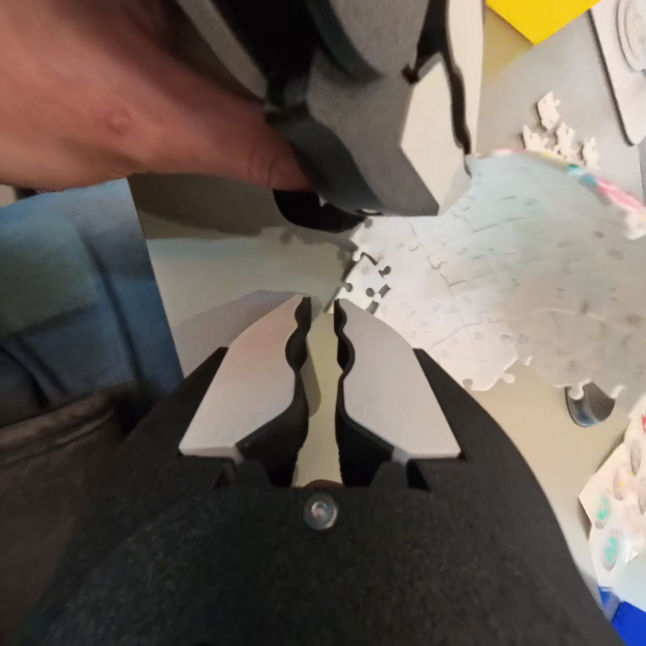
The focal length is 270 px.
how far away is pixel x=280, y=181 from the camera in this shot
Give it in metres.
About 0.086 metres.
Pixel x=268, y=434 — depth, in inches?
About 2.6 inches.
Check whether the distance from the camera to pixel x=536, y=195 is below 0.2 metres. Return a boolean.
True
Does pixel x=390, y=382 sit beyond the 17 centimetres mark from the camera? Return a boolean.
False
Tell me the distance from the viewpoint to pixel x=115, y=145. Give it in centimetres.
About 6.7 centimetres.
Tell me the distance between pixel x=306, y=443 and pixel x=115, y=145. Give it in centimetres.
About 14.4 centimetres.
